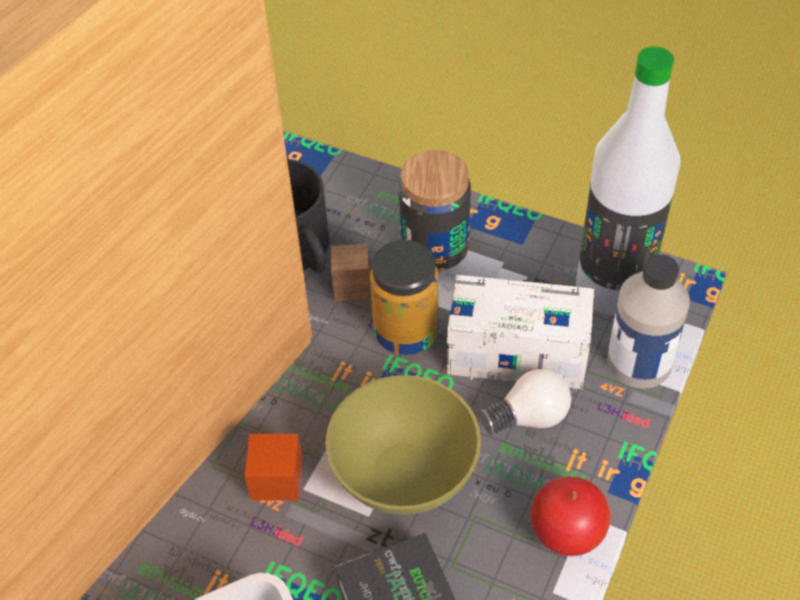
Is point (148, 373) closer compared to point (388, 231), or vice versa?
point (148, 373)

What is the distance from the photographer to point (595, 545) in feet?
3.300

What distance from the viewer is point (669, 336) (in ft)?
3.530

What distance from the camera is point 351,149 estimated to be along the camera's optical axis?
2.318 metres

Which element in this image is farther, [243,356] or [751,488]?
[751,488]

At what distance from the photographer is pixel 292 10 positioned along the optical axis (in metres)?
2.580

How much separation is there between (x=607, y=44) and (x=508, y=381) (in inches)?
59.34

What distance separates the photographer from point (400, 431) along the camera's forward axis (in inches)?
43.66

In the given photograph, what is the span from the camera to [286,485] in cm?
105.3

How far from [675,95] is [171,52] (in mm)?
1760

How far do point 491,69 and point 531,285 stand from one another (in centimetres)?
140.6

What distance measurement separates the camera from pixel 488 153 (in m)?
2.301

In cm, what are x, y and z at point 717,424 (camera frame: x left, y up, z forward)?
(-51.1, -20.1, 191.8)

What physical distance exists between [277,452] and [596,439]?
29.5cm

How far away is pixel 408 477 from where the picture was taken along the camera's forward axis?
42.60 inches

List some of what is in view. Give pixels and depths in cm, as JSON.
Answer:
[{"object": "bottle", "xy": [630, 186], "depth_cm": 104.6}, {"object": "bulb", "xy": [530, 403], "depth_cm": 107.8}]

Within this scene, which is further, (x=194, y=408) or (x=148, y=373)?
(x=194, y=408)

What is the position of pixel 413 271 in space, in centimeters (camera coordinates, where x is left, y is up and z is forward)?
(-1.2, 2.6, 109.4)
